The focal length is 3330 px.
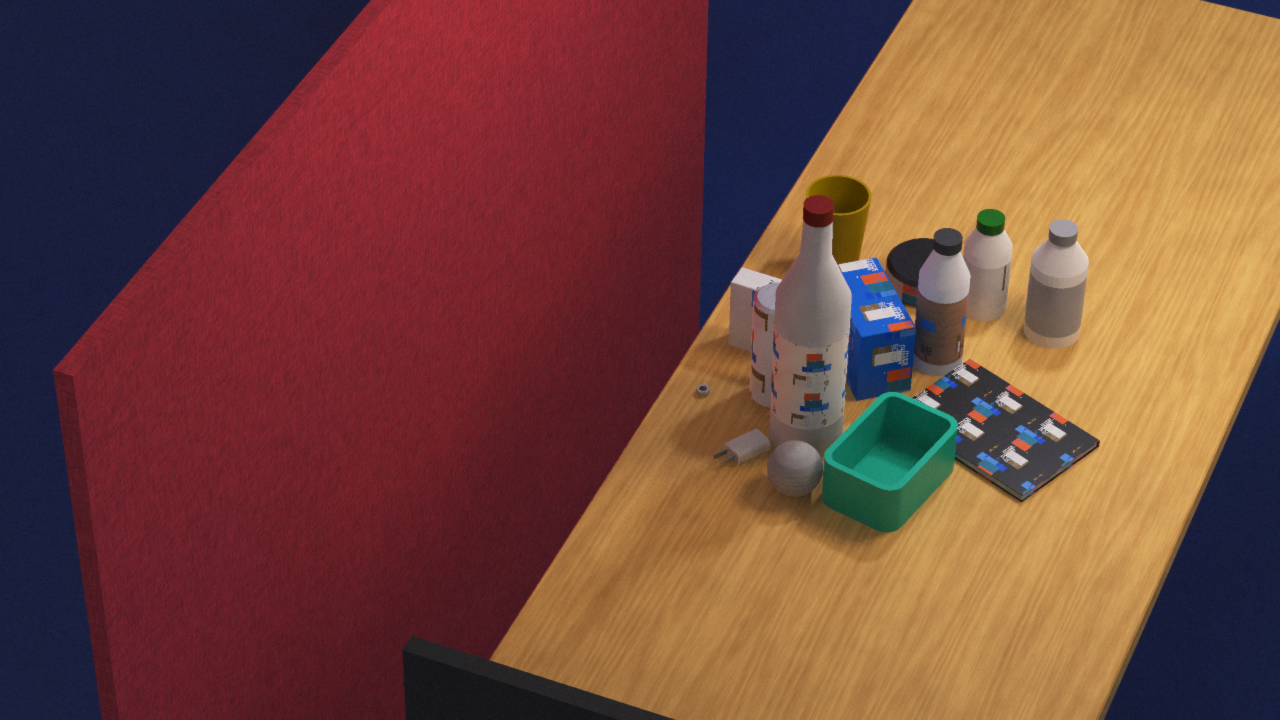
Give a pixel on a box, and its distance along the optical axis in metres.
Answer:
[877, 333], 3.430 metres

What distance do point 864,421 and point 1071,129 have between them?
2.078 feet

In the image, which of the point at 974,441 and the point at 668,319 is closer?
the point at 974,441

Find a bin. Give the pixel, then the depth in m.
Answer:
(889, 461), 3.409 m

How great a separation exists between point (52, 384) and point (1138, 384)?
1.905 meters

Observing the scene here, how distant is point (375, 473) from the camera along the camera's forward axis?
12.129 ft

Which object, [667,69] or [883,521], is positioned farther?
[667,69]

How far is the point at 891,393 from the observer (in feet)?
11.175

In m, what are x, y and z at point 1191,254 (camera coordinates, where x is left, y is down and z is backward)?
(-0.608, -0.116, -3.674)

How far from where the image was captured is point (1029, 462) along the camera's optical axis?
11.155 ft

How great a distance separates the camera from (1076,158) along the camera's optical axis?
3.804m

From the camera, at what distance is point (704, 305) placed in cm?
497.5

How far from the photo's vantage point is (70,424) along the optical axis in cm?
298.4

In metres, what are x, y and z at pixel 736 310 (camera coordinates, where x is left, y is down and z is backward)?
(-0.102, -0.052, -3.514)

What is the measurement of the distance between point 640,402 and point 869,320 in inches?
45.19

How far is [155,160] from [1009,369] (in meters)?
2.084

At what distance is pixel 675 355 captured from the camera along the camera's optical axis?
183.46 inches

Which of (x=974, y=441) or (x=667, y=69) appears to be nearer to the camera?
(x=974, y=441)

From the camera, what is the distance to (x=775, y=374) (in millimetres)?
3372
